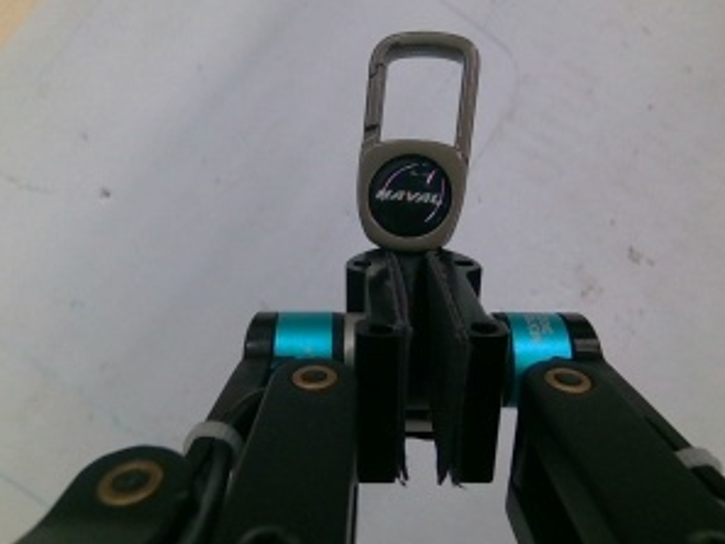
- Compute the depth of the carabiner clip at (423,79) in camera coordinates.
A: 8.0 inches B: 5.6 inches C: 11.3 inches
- C: 11.3 inches
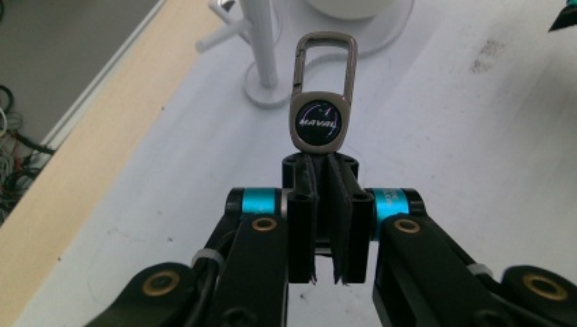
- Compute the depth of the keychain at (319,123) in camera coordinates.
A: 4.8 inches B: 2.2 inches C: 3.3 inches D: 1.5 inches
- A: 4.8 inches
